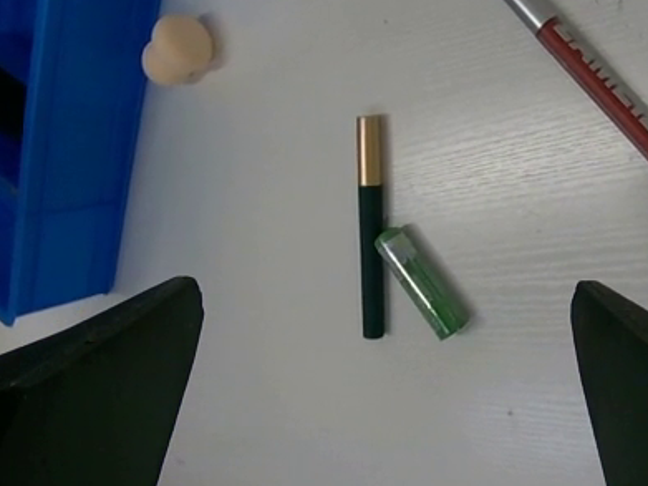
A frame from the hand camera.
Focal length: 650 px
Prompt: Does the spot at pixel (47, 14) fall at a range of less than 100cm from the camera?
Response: Yes

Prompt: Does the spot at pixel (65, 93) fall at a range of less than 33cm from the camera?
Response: No

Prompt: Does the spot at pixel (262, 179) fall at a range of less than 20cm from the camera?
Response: No

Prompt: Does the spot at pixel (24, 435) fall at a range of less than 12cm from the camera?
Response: Yes

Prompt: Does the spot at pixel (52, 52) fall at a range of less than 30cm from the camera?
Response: No

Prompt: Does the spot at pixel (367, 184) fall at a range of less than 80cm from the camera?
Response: Yes

